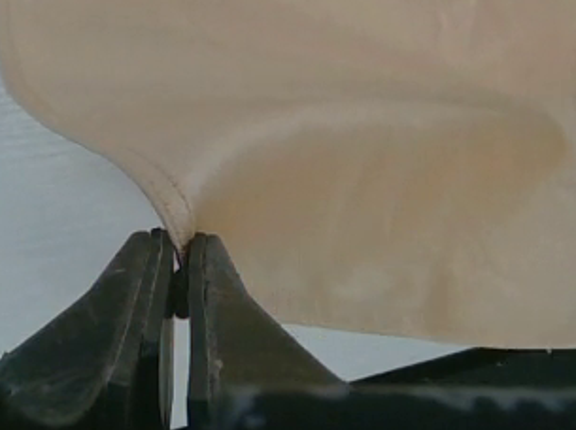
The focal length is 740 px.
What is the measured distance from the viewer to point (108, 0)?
244mm

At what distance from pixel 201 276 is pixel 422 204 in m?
0.228

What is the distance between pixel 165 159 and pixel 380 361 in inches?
6.18

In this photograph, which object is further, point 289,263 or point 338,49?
point 289,263

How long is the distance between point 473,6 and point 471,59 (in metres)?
0.022

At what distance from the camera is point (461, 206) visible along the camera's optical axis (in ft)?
1.110

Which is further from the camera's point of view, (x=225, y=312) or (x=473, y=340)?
(x=473, y=340)

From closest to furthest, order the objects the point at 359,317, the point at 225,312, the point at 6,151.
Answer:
the point at 225,312, the point at 6,151, the point at 359,317

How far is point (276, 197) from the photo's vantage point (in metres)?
0.301

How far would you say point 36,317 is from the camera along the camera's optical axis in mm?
286

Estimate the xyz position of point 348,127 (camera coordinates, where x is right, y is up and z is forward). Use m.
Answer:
(0.024, 0.036, 0.299)

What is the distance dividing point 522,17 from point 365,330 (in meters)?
0.153

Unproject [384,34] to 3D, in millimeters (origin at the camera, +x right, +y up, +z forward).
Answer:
(37, 70, 287)

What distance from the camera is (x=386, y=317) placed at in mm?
350

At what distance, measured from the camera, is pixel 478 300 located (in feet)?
1.185

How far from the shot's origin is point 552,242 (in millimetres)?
365

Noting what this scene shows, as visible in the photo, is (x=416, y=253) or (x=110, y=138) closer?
(x=110, y=138)

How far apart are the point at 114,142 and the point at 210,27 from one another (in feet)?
0.179

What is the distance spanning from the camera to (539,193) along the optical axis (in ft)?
1.159

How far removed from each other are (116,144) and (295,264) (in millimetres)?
98

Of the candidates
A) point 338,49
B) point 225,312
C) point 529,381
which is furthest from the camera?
point 529,381

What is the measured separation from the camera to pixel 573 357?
1.351ft

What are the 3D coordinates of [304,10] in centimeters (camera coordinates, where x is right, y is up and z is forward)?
(0.6, 7.6, 27.1)
